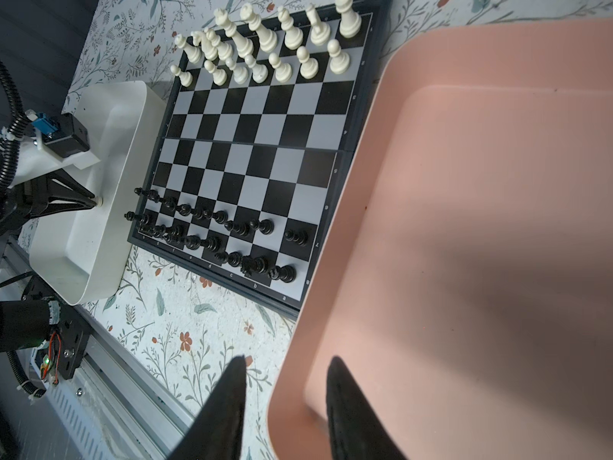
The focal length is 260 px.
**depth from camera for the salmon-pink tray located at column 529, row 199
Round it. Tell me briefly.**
I'd say 0.16 m.

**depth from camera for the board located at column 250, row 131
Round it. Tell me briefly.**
I'd say 0.24 m.

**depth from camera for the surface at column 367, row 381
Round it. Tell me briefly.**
I'd say 0.18 m.

